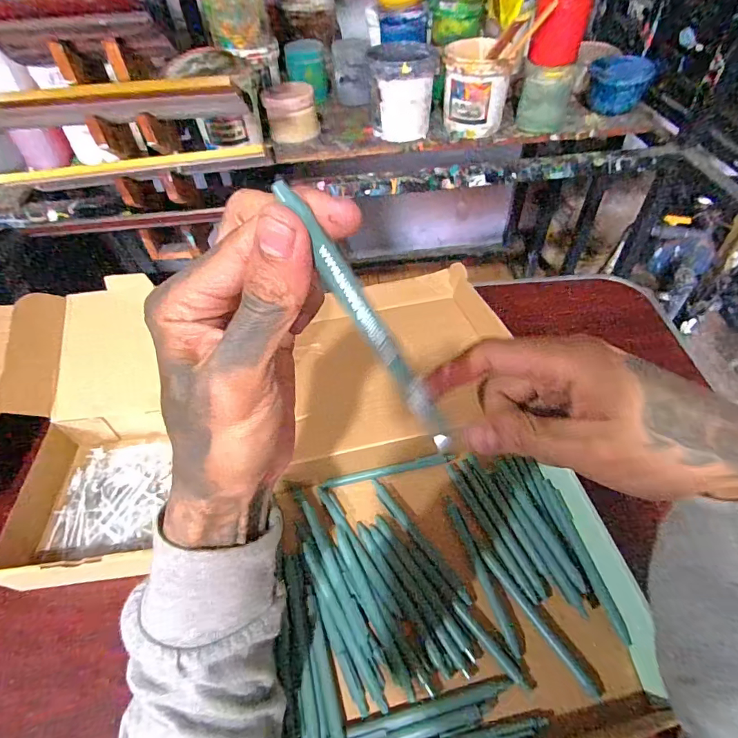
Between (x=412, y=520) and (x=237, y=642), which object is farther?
(x=412, y=520)

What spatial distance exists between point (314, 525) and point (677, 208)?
3.996 feet

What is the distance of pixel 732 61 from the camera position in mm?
640

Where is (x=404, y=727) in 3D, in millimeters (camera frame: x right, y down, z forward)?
(27, 273, 328)

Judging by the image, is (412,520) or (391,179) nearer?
(412,520)

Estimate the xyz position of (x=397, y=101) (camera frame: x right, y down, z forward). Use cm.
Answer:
(5.0, -46.1, 74.4)

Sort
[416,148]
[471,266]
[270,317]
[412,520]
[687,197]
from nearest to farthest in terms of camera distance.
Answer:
[270,317], [412,520], [416,148], [687,197], [471,266]

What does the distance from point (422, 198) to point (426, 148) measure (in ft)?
2.79

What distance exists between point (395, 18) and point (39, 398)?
0.85 metres

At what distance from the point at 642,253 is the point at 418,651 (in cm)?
128.2

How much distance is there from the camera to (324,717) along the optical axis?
0.33m

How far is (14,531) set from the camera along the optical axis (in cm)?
40.3

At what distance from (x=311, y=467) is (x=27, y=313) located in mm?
353

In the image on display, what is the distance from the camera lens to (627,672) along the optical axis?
33.9cm

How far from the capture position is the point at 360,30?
107.5cm

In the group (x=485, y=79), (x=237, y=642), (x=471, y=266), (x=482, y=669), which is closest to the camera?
(x=237, y=642)

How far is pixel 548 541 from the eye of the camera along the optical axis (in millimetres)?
400

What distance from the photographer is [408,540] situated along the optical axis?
0.42 meters

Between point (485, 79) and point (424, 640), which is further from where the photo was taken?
point (485, 79)

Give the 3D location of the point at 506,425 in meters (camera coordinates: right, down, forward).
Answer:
(0.071, 0.029, 0.221)

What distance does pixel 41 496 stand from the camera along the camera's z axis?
0.44 m

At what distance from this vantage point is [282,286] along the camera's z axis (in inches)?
5.84

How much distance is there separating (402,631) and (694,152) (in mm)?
873
